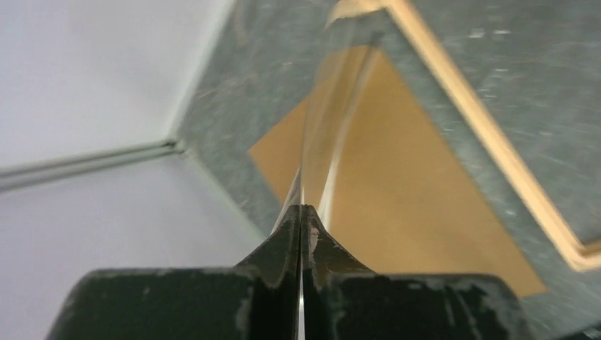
* **larger camera distance the point at <232, 153> or the point at <76, 50>:** point at <232, 153>
* **distance from camera to the point at <250, 138> (meters):** 0.587
* **deeper object, the point at <268, 229> vs the point at <23, 269>:** point at <268, 229>
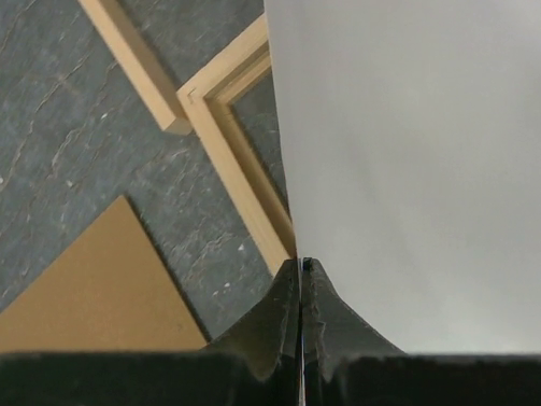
* **larger camera distance the point at <72, 257> or the point at <470, 169>:** point at <72, 257>
* **distance from camera to the point at <37, 54> (meters):** 0.378
* **deeper object, the point at <190, 163> vs the point at <289, 250>:** point at <190, 163>
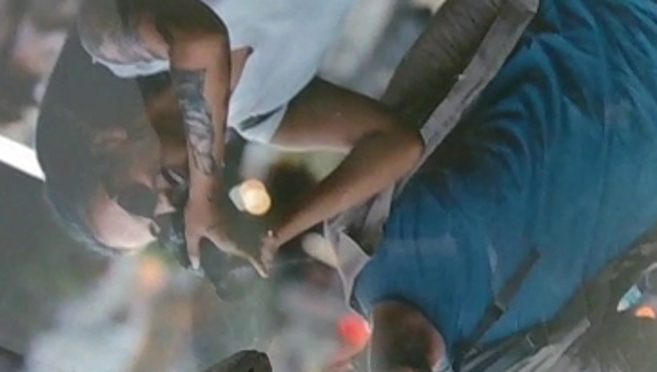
* **distance from camera to the point at <523, 253> (meters):** 0.248
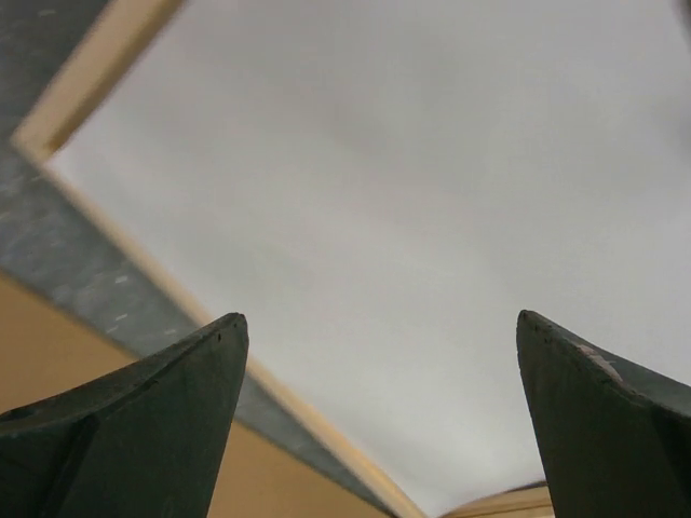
* **distance from camera to the point at <197, 165> (meters):** 0.322
